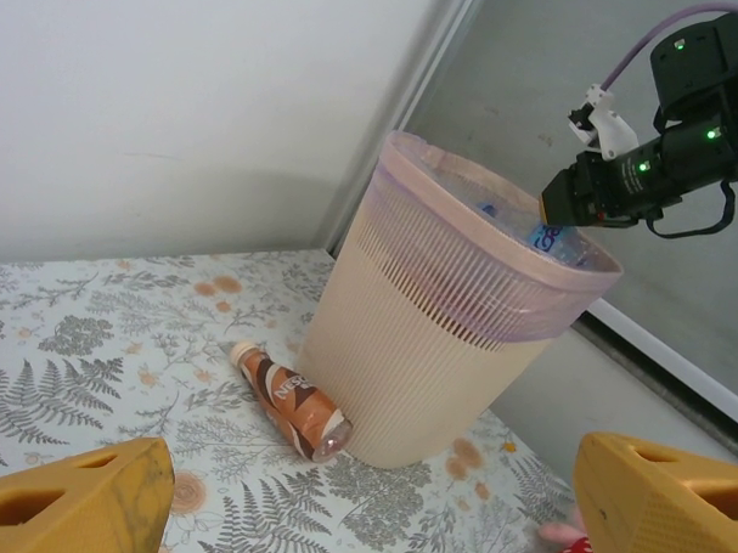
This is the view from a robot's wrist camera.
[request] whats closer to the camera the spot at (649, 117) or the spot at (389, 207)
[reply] the spot at (389, 207)
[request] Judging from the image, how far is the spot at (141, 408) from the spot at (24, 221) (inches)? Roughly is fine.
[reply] 11 inches
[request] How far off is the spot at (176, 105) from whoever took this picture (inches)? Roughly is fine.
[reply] 24 inches
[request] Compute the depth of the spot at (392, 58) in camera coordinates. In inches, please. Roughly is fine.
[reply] 32 inches
